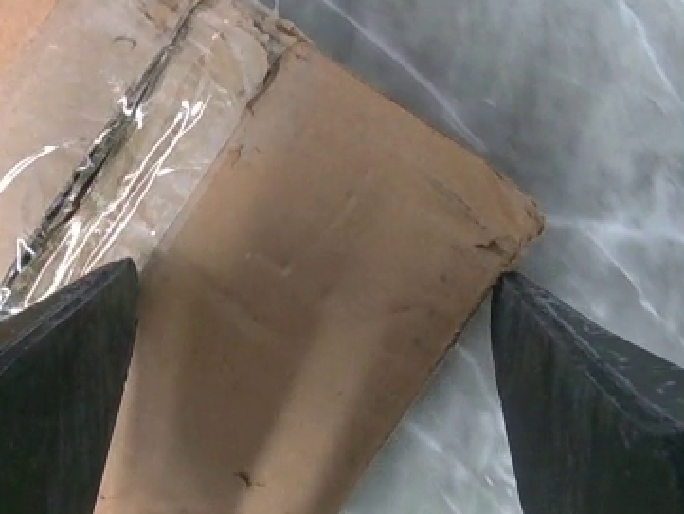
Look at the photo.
The separation between the fingertips and the box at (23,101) measures seventy-three millimetres.
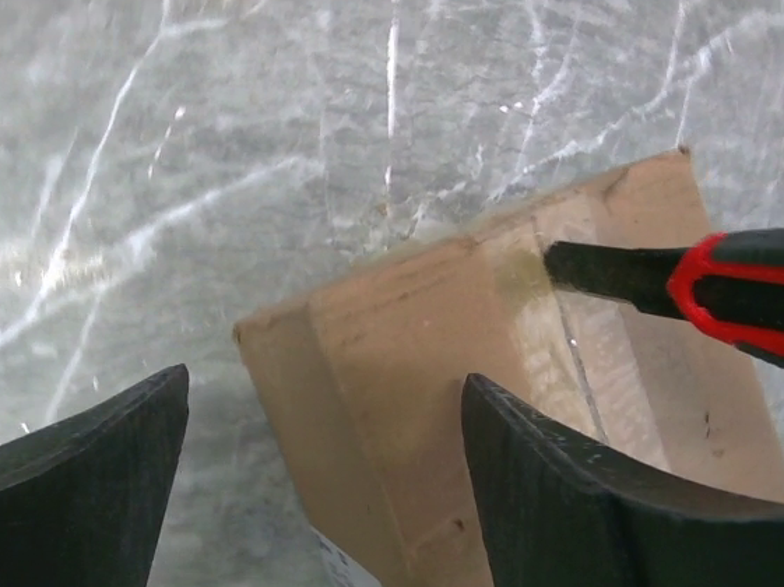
The separation between the fingertips and the black-and-red utility knife measures one hundred one millimetres.
